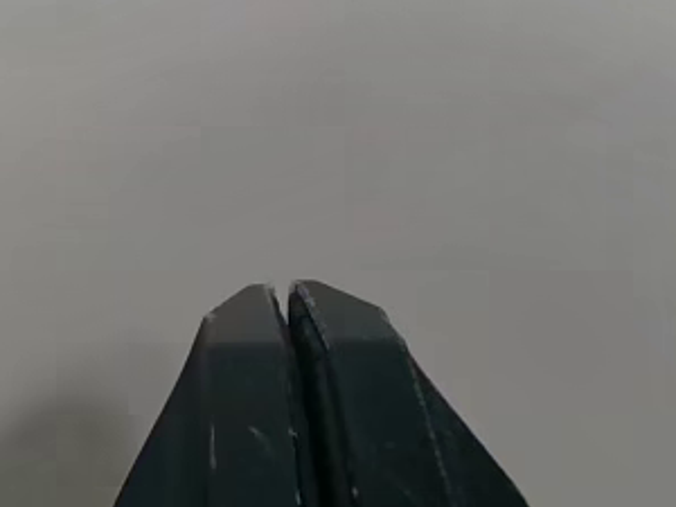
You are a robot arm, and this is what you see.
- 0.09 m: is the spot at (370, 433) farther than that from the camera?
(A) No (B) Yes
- (A)
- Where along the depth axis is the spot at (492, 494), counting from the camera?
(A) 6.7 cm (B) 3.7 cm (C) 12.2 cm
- (A)
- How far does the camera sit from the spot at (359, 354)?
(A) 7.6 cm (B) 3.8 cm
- (A)
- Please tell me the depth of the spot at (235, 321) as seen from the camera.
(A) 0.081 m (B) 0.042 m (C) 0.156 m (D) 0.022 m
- (A)
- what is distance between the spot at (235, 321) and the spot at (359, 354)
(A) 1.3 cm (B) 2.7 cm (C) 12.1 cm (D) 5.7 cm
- (A)
